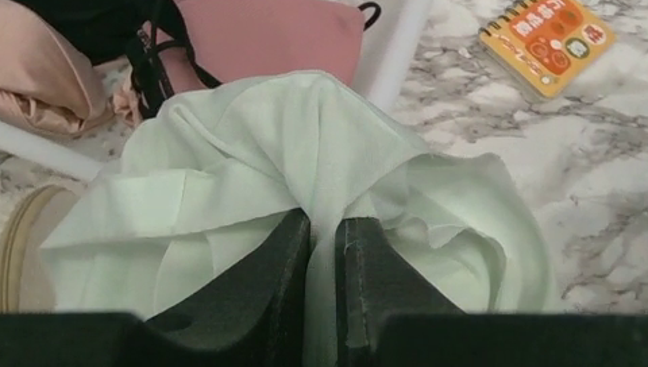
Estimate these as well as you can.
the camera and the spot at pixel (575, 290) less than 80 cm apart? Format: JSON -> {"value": true}
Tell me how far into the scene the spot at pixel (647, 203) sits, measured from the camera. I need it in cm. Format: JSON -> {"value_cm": 44.2}
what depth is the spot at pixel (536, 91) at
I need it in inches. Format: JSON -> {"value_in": 18.7}
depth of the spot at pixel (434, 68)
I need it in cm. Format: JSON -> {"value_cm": 47.9}
